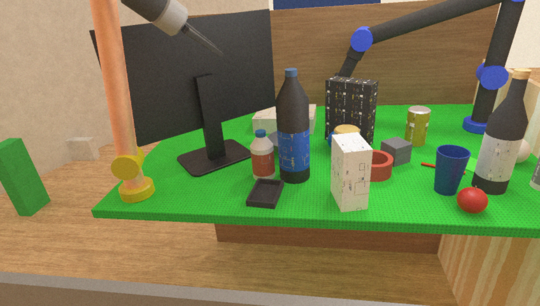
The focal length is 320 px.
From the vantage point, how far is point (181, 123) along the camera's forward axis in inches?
37.80

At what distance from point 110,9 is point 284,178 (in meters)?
0.579

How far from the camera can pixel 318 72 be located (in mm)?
1374

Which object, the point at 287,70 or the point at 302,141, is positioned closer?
the point at 287,70

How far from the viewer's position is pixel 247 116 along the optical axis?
4.580 ft

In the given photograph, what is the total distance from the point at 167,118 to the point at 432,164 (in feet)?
2.553

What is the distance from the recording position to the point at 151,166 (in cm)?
104.9

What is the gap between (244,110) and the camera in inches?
42.13

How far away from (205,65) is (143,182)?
14.84 inches

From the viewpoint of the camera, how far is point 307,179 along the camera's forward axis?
2.988 ft

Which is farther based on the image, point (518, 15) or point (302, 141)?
point (518, 15)

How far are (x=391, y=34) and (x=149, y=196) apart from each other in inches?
36.32

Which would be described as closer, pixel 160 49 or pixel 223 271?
pixel 160 49

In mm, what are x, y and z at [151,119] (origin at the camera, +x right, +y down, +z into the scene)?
(-336, -94, 904)

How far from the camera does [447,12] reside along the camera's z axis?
0.985 meters

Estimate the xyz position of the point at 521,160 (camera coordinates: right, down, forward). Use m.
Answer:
(0.693, 0.020, 0.883)

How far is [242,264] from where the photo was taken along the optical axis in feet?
5.795
